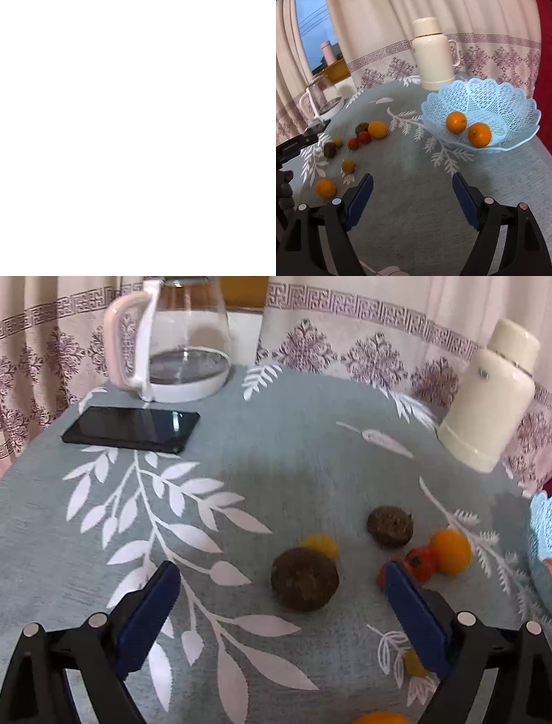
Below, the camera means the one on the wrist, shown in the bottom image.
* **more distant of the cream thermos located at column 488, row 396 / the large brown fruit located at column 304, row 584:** the cream thermos
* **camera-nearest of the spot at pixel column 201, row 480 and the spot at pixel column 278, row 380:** the spot at pixel column 201, row 480
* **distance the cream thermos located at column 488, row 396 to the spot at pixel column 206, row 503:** 40.2 centimeters
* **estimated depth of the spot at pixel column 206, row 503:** 22.3 centimeters
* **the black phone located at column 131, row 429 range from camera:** 26.7 centimeters
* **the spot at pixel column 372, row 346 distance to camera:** 46.5 centimeters
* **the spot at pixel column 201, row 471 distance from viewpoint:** 24.8 centimeters
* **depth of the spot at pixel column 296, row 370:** 46.3 centimeters
